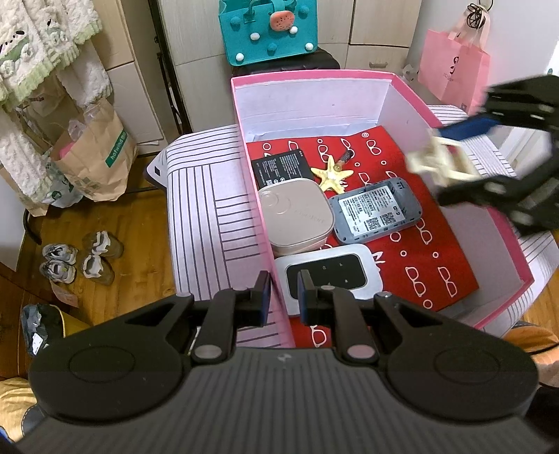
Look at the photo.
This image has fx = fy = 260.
The depth of the striped cushion at 209,195 is 297 mm.
The difference in camera distance, the teal felt bag at 267,31 minus the gold starfish at 332,174, is 346 mm.
The z-distance from the camera to the beige rounded case at 297,217 is 249 mm.
The distance between the lens and the brown paper bag at 94,157 is 739 mm.
Along the camera's viewing axis, the pink box at 414,100 is 257 mm out.
From the viewpoint of this photo, the white pocket router at 324,275 is 227 mm away.
The black battery pack at 279,167 appears at a camera distance of 298 mm.
The offset in depth of the surface at 188,67 relative to the surface at 157,37 is 126 mm.
